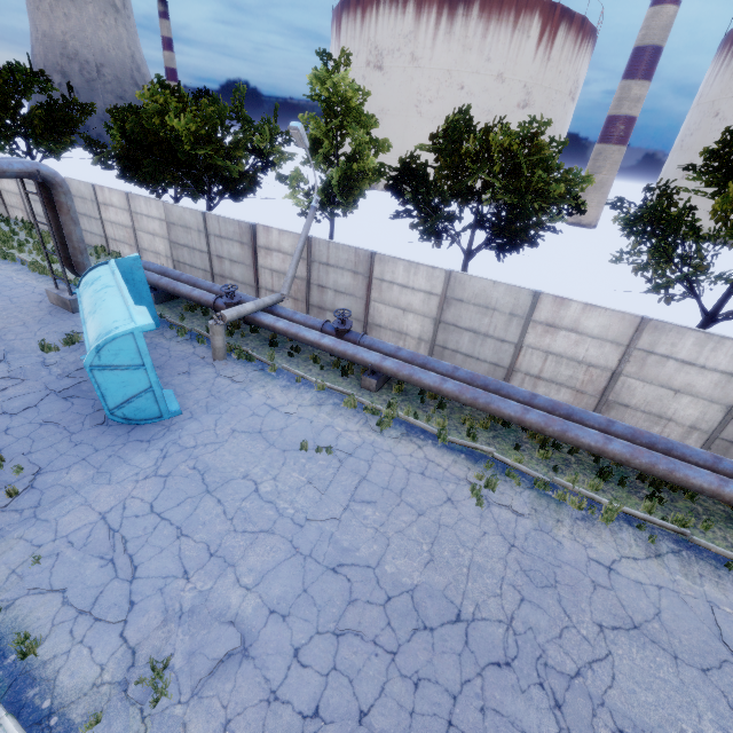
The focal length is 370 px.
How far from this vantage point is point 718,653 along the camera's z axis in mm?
6453

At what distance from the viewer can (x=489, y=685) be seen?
5.70 m

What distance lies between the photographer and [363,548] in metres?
7.43

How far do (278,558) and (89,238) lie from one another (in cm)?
2425

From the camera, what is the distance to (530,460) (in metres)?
10.2

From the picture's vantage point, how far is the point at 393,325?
14344 millimetres

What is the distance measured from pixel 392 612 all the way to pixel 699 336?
1052cm

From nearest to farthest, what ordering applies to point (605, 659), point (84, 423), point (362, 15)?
1. point (605, 659)
2. point (84, 423)
3. point (362, 15)

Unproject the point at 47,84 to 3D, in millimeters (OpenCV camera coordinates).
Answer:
(-21880, -19366, 25141)

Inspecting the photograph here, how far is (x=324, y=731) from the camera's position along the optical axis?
197 inches

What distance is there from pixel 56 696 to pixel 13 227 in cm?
3045

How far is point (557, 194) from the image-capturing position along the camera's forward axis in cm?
1411

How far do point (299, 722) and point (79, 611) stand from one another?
3950 millimetres

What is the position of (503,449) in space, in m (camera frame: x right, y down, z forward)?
(3.92, 2.38, 10.49)

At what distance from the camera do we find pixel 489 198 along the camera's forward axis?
15758mm

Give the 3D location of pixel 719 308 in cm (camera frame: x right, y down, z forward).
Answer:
(1127, -184, 1169)

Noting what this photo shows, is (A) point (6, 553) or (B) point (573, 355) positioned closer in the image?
(A) point (6, 553)

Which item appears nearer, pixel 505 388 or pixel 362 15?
pixel 505 388

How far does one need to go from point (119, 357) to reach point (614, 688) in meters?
11.5

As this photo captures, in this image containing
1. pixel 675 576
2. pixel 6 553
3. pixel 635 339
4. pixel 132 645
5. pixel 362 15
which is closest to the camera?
pixel 132 645

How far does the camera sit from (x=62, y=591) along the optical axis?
6.17 metres

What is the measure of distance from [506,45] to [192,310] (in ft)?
245

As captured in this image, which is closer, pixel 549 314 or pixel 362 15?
pixel 549 314
